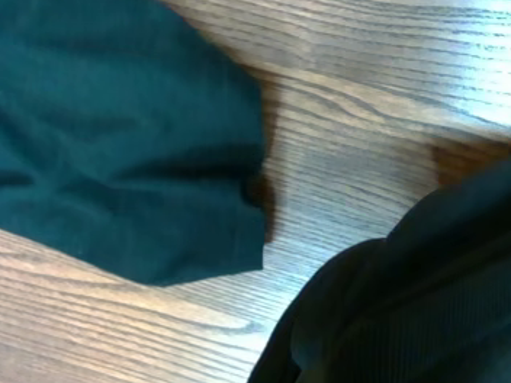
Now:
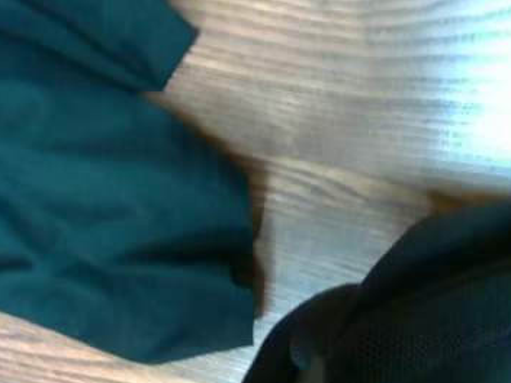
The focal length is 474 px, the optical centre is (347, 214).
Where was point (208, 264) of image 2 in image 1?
[216, 181]
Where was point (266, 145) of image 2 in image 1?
[280, 56]
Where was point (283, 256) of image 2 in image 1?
[296, 177]
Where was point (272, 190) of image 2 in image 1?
[285, 106]
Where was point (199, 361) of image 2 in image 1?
[206, 286]
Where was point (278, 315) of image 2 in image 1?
[288, 242]
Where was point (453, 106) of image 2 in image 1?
[487, 15]
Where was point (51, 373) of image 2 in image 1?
[57, 294]
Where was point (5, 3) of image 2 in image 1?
out of view
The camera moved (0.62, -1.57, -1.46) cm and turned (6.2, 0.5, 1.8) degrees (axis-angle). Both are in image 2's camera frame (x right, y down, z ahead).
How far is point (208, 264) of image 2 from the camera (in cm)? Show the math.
In image 1: (216, 181)
Lens distortion: small
Without the rotation = (216, 181) rotated by (-6.2, -0.5, -1.8) degrees = (212, 237)
Disparity in y = 237 - 264 = -27 px
Pixels from centre = 237 - 214 = 23 px
Depth = (focal length × move down - pixels from centre × move ahead) / disparity = (474 × (-1.57) - 23 × (-1.46)) / (-27) = (-744.18 - (-33.58)) / (-27) = -710.6 / (-27) = 26.3 cm
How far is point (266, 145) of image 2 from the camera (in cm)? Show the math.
In image 1: (280, 56)
Lens distortion: small
Without the rotation = (280, 56) rotated by (-6.2, -0.5, -1.8) degrees = (274, 113)
Disparity in y = 113 - 145 = -32 px
Pixels from centre = 113 - 214 = -101 px
Depth = (focal length × move down - pixels from centre × move ahead) / disparity = (474 × (-1.57) - (-101) × (-1.46)) / (-32) = (-744.18 - 147.46) / (-32) = -891.64 / (-32) = 27.9 cm
